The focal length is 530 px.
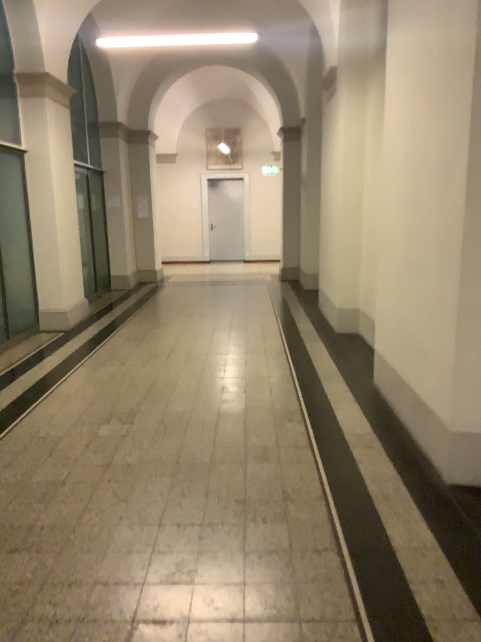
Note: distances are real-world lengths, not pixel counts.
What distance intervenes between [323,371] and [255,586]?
9.37 feet

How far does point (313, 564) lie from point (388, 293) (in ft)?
7.66

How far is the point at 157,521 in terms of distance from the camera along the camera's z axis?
2.50 m

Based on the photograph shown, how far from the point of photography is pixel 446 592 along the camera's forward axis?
2008mm

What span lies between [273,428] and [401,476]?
3.09 feet

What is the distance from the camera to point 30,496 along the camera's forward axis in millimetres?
2744

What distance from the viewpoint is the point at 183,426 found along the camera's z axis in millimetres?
3602

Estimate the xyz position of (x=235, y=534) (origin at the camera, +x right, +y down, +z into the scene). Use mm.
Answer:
(-18, 999, 2402)

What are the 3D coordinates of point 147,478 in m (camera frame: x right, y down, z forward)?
(-0.50, 0.91, 2.90)

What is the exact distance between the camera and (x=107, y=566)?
2.19 metres

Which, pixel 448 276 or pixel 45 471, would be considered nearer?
pixel 448 276

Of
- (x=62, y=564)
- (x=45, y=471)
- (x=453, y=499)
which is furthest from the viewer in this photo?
(x=45, y=471)

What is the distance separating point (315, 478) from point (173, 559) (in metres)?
0.96

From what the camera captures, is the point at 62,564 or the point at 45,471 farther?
the point at 45,471

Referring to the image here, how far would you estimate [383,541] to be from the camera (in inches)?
90.8

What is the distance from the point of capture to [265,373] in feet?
15.5

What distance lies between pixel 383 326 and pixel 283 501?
1.94 metres

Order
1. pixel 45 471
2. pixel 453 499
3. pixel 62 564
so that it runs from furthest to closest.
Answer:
1. pixel 45 471
2. pixel 453 499
3. pixel 62 564

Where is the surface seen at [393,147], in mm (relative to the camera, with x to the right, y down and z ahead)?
(1108, -1194, 3811)

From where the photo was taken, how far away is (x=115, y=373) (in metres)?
4.78

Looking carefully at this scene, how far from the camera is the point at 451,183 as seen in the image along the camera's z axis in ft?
8.84

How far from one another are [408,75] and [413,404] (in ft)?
6.87
